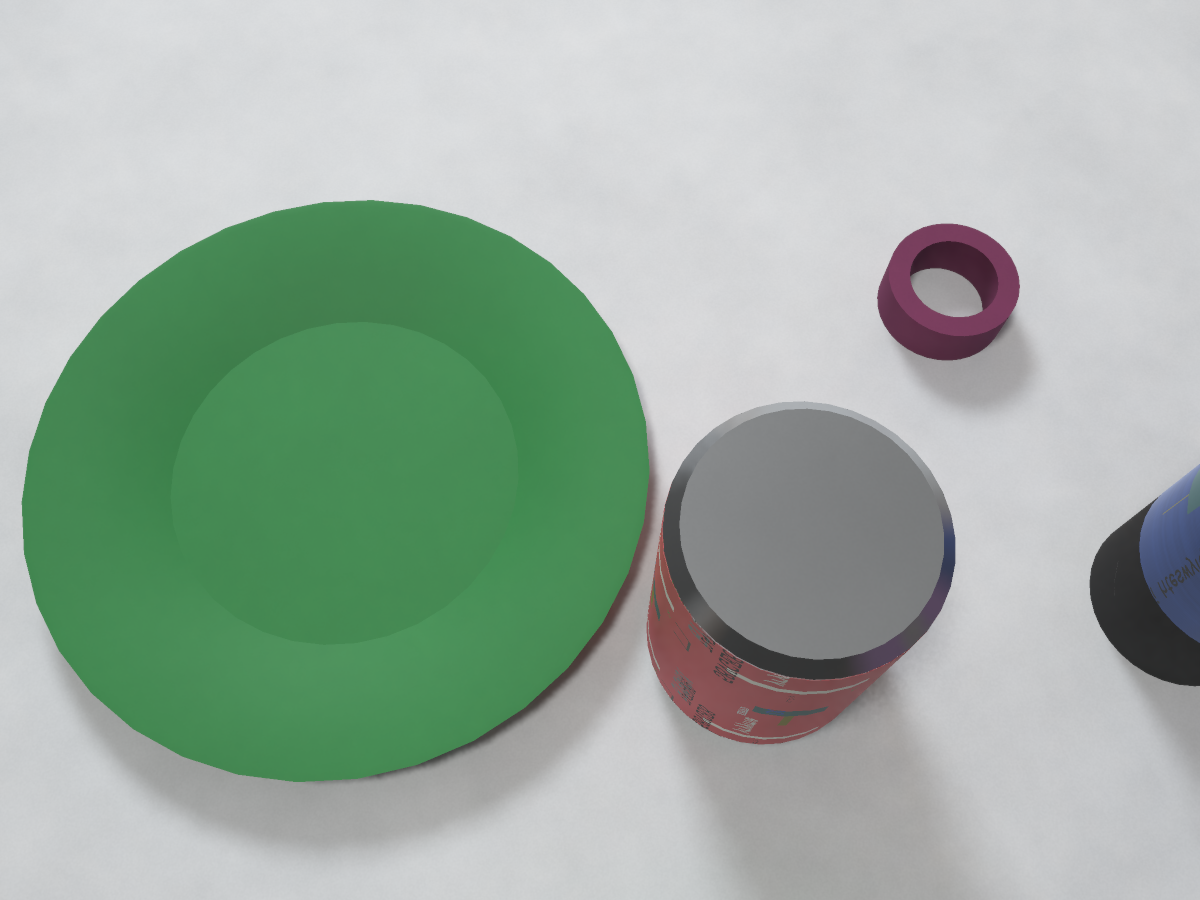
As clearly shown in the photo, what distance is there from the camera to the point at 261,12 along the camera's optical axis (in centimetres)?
49.6

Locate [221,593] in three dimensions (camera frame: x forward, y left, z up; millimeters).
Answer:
(393, 128, -48)

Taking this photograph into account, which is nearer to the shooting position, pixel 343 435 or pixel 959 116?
pixel 343 435

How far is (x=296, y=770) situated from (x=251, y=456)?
0.114 meters

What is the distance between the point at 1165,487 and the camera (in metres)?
0.413

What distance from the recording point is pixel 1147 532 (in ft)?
1.178

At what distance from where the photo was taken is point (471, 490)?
408 millimetres

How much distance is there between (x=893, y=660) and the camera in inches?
11.17

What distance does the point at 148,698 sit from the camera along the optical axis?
369mm

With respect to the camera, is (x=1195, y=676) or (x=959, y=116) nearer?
(x=1195, y=676)

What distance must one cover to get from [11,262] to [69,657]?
167 mm

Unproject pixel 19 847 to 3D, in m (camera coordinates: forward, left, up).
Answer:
(0.365, 0.182, -0.125)

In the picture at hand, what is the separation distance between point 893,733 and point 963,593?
0.181ft

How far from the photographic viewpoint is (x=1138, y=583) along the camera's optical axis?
36.3 cm

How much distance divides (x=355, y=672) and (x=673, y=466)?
0.130m

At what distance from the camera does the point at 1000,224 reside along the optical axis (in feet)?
1.495

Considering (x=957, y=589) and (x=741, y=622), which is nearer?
(x=741, y=622)
